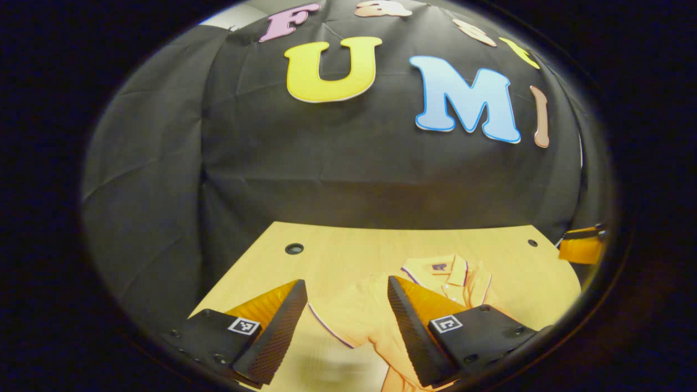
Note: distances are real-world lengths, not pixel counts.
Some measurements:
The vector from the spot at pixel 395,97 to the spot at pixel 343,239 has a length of 47.8 cm.
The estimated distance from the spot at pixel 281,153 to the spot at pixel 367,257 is 40.5 cm.
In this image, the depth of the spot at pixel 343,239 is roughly 49.9 cm.
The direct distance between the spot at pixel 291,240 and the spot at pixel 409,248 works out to 33.5 cm.
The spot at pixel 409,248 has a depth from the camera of 45.3 cm.
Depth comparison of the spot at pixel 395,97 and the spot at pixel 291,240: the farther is the spot at pixel 291,240.
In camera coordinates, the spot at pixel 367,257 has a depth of 42.0 cm.
